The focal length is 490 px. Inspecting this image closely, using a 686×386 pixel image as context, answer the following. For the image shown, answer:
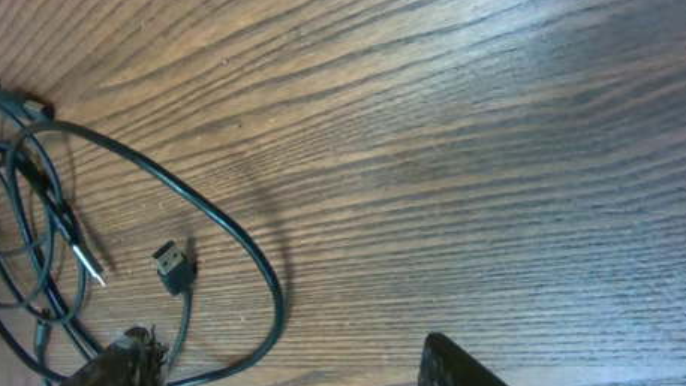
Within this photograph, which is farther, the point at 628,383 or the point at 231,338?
the point at 231,338

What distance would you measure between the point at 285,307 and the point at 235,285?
1.11 inches

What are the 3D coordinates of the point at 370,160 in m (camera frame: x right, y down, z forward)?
(0.010, -0.012, 0.182)

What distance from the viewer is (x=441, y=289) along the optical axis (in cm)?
18.8

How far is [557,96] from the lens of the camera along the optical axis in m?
0.15

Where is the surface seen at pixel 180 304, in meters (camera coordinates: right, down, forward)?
(-0.088, 0.060, 0.257)

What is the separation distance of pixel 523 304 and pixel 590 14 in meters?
0.10

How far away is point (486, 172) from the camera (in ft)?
0.55

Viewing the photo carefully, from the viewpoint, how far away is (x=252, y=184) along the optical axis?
210mm

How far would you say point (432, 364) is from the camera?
0.09m

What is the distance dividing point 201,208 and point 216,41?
2.88 inches

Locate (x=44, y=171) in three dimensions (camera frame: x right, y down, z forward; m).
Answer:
(-0.176, -0.013, 0.270)

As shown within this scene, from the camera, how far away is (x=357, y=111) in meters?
0.18

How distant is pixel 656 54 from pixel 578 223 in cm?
5.3

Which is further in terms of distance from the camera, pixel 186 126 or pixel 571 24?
pixel 186 126

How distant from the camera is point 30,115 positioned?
0.823 feet

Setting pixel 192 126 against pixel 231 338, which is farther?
pixel 231 338

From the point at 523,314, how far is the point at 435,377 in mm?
100

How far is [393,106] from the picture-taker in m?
0.17

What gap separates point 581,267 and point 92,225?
246mm

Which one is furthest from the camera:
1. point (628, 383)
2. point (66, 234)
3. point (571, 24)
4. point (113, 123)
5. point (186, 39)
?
point (66, 234)

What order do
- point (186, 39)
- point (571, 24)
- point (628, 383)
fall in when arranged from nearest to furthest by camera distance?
point (571, 24) → point (628, 383) → point (186, 39)

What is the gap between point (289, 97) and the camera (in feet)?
0.62
